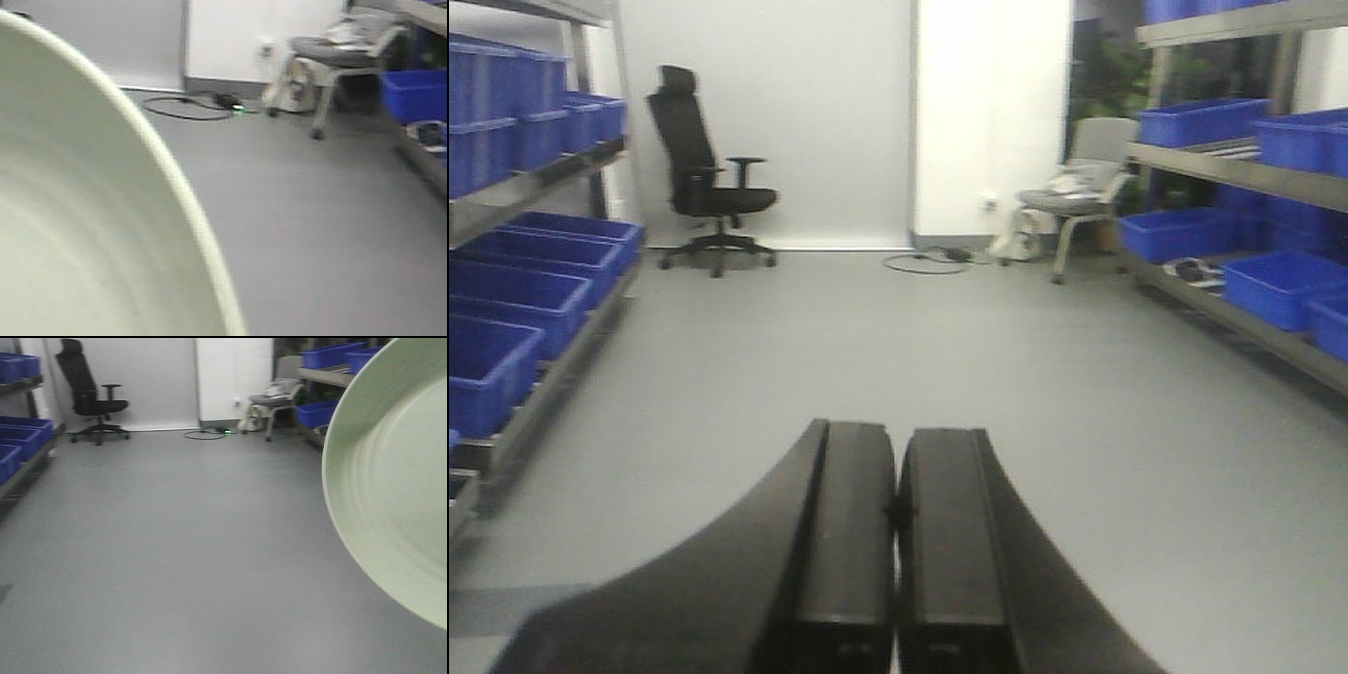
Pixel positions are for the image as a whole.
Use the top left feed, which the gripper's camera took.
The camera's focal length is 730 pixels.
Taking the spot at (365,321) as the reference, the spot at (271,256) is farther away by 0.40 metres.
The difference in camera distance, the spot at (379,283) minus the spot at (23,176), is 2.08 metres.
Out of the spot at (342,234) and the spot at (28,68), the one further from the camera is the spot at (342,234).
